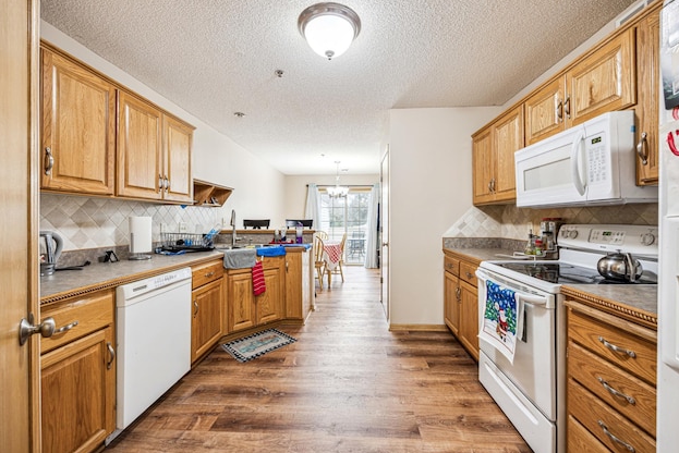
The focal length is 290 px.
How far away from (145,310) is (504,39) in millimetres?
2824

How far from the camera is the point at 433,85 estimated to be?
2640 millimetres

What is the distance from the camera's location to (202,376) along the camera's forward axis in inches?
86.7

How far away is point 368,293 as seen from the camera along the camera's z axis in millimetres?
4762

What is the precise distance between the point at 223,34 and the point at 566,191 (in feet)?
7.61

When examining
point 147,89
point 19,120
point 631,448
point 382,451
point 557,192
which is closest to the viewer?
point 19,120

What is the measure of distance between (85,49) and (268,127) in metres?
1.96

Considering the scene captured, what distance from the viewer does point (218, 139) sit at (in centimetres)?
394

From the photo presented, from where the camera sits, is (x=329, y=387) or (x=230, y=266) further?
(x=230, y=266)

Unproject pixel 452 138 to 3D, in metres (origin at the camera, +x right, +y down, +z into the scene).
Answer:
(1.22, -0.94, 3.16)

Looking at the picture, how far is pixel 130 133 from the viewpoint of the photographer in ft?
6.63

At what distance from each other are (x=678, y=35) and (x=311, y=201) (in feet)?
22.4

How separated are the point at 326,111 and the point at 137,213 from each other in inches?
82.8

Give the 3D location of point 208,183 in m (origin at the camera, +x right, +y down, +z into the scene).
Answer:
(-1.48, -0.49, 3.34)

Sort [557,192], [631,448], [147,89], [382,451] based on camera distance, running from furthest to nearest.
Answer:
1. [147,89]
2. [557,192]
3. [382,451]
4. [631,448]

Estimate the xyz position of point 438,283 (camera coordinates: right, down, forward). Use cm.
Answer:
(107, 61, 315)

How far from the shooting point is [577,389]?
4.12 feet

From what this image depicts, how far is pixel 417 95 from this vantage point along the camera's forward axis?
9.30 ft

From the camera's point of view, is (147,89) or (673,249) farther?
(147,89)

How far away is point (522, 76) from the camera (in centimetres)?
251

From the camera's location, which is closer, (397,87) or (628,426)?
(628,426)

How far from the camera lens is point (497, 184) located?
2.61 m

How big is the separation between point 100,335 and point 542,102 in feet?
9.80
